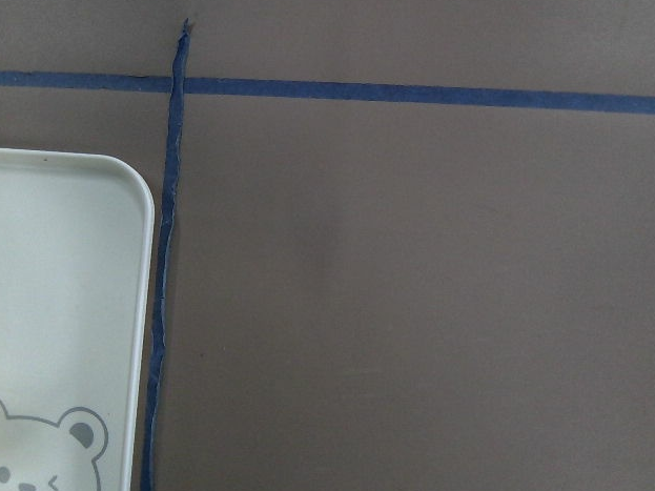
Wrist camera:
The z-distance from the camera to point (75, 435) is 303 mm.
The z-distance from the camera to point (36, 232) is 307 mm.
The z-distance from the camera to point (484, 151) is 281 mm.
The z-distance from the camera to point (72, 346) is 304 mm.
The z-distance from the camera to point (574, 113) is 276 mm.
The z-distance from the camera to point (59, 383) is 305 mm.
